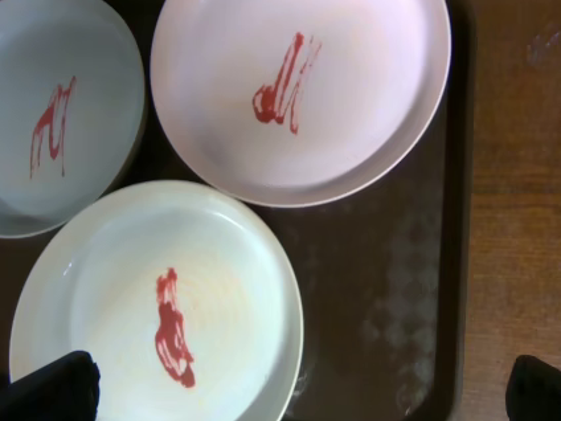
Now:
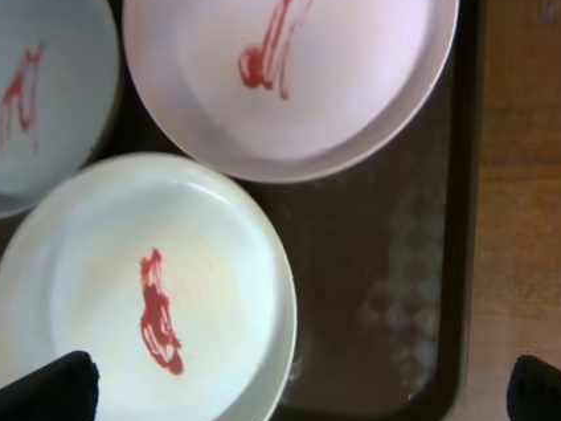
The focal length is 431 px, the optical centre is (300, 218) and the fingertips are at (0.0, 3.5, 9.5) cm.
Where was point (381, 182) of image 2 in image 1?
[381, 209]
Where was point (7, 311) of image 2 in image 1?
[30, 326]
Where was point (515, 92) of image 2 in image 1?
[503, 129]
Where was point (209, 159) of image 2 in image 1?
[224, 186]
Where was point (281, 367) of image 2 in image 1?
[287, 380]
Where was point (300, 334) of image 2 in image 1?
[306, 349]
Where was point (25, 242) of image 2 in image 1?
[50, 260]
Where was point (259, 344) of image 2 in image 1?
[268, 358]
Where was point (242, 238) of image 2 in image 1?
[253, 260]
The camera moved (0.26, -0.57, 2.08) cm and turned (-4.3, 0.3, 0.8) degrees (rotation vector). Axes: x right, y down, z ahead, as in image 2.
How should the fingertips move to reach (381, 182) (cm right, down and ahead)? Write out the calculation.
Same point in image 1: (381, 209)
Lens distortion: small
With the camera's turn undone = (381, 209) rotated by (4.3, -0.3, -0.8) degrees = (379, 175)
Shift in y = 175 - 182 = -7 px, too small to triangulate
Depth by eye ~ 24.5 cm
Right of the camera = (x - centre x) * depth / focal length = (381 - 300) * 24.5 / 431 = 4.6 cm
Down from the camera = (y - centre y) * depth / focal length = (182 - 218) * 24.5 / 431 = -2.0 cm
Offset = (right, down, depth) - fingertips = (4.6, -2.0, 24.5) - (0.0, 3.5, 9.5) = (4.6, -5.5, 15.0) cm
Would the fingertips close on that exact spot? no
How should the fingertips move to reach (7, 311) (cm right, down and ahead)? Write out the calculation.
Same point in image 1: (30, 326)
Lens distortion: small
With the camera's turn undone = (30, 326) rotated by (4.3, -0.3, -0.8) degrees = (33, 296)
Shift in x = 33 - 7 = 26 px
Pixels from centre = 33 - 300 = -267 px
Depth = (focal length * move right - pixels from centre * move ahead) / shift = (431 * 0.26 - (-267) * 2.08) / 26 = (112.06 - (-555.36)) / 26 = 667.42 / 26 = 25.7 cm
Right of the camera ~ -17.7 cm
Down from the camera ~ 5.7 cm
Offset = (right, down, depth) - fingertips = (-17.7, 5.7, 25.7) - (0.0, 3.5, 9.5) = (-17.7, 2.2, 16.2) cm
Would the fingertips close on that exact spot? no
